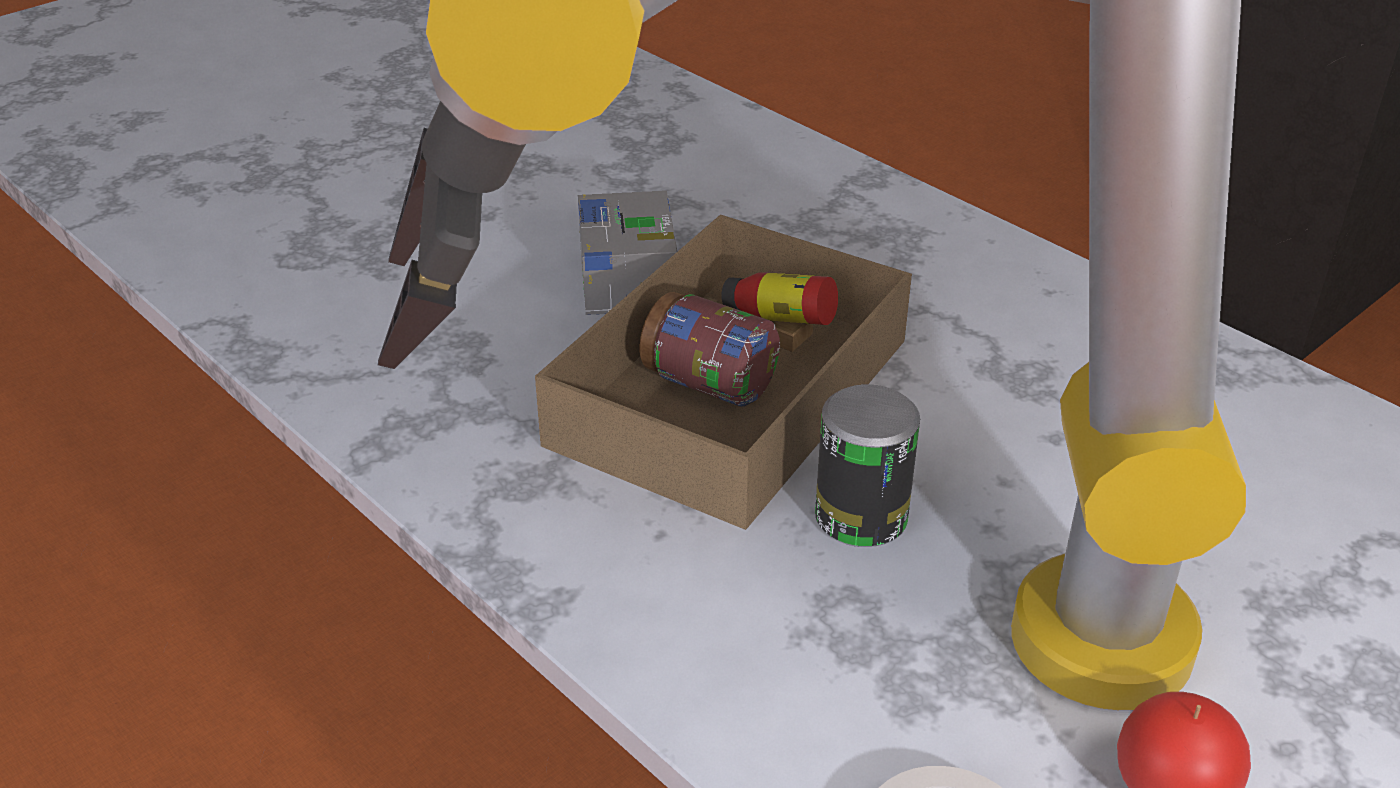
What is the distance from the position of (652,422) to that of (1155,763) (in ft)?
1.480

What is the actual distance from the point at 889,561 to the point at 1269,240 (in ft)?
5.300

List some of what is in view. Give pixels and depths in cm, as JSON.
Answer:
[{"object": "jar", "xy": [710, 347], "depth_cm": 123.8}, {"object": "can", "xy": [866, 465], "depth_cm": 108.7}]

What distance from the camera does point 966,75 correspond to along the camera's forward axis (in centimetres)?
343.1

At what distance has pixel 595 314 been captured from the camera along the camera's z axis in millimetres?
1395

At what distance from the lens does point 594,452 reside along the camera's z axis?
1206 mm

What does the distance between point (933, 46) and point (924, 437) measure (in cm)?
249.9

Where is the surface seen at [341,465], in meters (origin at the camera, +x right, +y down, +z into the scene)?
(-0.299, 0.060, 1.219)

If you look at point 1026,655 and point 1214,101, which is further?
point 1026,655

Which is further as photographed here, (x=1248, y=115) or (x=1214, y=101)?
(x=1248, y=115)

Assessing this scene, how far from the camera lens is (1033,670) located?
1.033 m

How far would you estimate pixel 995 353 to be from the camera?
1348 millimetres

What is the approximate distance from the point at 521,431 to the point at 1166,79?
66.7 cm

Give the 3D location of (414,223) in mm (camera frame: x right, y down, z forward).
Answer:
(-177, -106, 908)

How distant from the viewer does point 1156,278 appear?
2.716 ft

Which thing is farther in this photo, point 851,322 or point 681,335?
point 851,322

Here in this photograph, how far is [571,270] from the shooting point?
4.777ft

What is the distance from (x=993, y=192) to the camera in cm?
299.9
